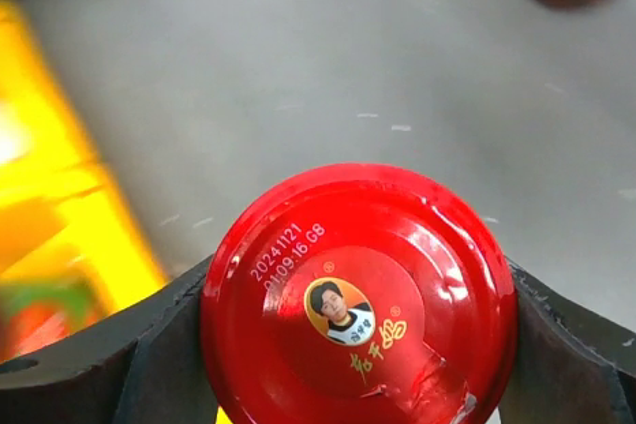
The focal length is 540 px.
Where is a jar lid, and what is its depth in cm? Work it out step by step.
Pixel: (362, 308)
Endpoints: (201, 324), (516, 324)
Size in pixels = 516 - 201 = 315 px
True size ≈ 6.4 cm
Distance from the camera = focal length · true size / size in pixels = 540 · 6.4 / 315 = 11.0 cm
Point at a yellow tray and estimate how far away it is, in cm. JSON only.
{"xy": [49, 210], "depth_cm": 28.8}
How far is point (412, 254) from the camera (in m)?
0.106
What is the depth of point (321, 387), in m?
0.104
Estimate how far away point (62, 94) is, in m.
0.340
